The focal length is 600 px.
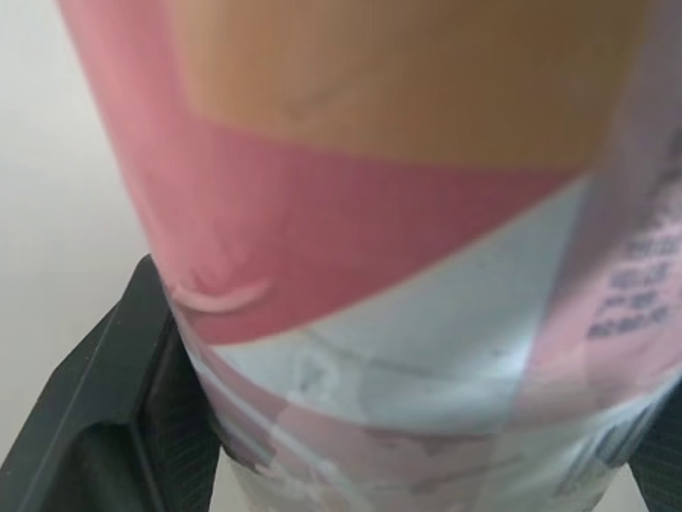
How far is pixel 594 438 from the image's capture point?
0.061 m

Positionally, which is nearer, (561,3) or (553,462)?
(561,3)

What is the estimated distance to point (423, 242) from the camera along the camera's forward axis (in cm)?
4.8

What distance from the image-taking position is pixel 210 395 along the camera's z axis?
2.63 inches

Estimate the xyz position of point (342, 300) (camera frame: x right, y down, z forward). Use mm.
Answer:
(0, 4, 53)

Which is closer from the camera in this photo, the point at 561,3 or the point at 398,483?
the point at 561,3

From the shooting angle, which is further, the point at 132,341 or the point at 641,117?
the point at 132,341

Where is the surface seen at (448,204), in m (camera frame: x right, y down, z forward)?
(0.008, -0.004, 0.046)

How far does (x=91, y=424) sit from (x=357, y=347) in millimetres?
27

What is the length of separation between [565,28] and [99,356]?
0.180ft

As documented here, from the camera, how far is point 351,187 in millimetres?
47

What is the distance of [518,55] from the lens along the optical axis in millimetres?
40

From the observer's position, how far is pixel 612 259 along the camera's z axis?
51 mm

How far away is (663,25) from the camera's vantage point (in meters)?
0.040

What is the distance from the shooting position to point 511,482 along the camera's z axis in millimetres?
61

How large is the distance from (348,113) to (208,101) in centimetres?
1.2

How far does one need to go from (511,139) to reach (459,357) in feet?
0.071

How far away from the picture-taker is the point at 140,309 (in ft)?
0.226

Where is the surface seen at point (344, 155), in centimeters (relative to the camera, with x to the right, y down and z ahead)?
(0.0, -0.8, 4.5)

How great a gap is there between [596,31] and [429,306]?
25 mm
